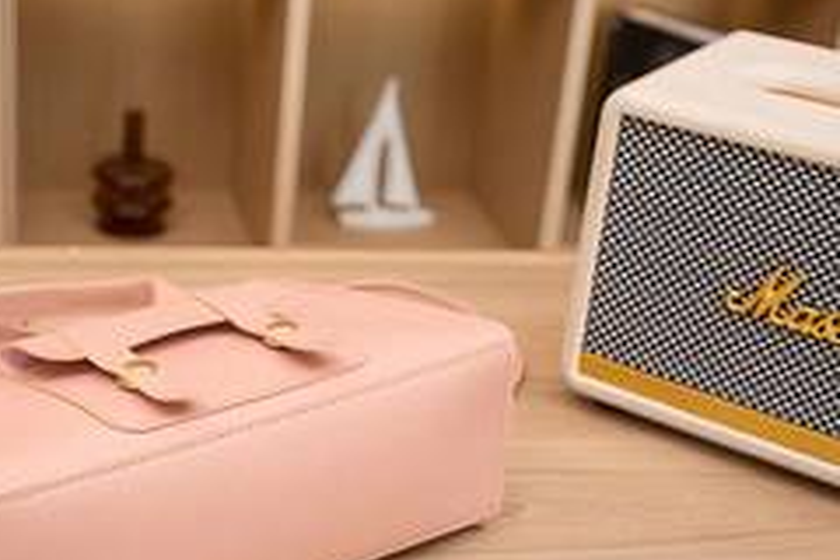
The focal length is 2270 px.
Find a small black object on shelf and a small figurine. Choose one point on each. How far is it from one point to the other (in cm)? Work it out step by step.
Small black object on shelf: pixel (131, 183), depth ≈ 222.7 cm
Small figurine: pixel (383, 176), depth ≈ 233.0 cm
Difference in the image plane ≈ 25.6 cm
Depth difference = 233.0 − 222.7 = 10.3 cm
Distance = √(difference in the image plane² + depth difference²) = √(25.6² + 10.3²) = 27.6 cm
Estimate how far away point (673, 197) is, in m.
1.185
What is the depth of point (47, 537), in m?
1.029
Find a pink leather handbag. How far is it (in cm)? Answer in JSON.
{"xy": [166, 463], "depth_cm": 105.1}
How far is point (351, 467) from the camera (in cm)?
109.8
